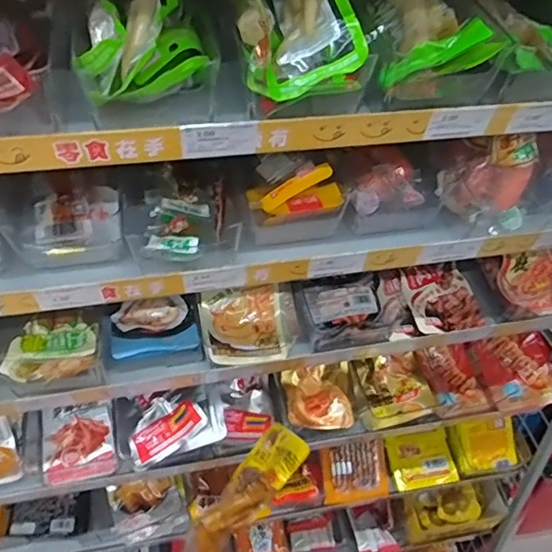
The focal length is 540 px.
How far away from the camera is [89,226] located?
465 mm

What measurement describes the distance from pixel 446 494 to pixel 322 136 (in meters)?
0.681

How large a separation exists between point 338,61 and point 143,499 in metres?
0.610

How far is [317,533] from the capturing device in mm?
876

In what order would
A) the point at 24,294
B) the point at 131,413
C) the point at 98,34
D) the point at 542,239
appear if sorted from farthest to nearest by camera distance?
1. the point at 131,413
2. the point at 542,239
3. the point at 24,294
4. the point at 98,34

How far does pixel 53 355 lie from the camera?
503 millimetres

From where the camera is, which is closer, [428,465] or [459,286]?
[459,286]

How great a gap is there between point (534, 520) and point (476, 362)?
818 millimetres

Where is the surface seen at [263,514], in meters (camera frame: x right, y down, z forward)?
(-0.017, 0.324, 0.738)

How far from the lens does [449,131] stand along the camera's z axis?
0.427 meters

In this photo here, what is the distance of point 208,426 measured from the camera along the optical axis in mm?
572

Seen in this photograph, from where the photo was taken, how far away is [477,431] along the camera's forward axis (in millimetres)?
793

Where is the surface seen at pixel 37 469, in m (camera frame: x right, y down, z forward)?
(-0.264, 0.214, 0.602)

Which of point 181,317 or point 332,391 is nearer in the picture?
point 181,317

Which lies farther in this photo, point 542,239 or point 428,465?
point 428,465

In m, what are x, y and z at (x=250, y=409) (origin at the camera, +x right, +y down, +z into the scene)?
(-0.029, 0.155, 0.630)

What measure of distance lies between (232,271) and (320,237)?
0.092 m

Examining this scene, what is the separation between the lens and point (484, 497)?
89.9cm

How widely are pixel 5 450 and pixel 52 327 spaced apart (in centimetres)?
18.7

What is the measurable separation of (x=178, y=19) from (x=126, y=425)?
1.389 feet

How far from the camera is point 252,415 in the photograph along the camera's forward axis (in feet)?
2.067

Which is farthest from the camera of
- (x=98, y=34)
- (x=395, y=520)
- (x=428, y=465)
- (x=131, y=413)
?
(x=395, y=520)

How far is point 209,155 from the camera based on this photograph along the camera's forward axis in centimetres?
40.1
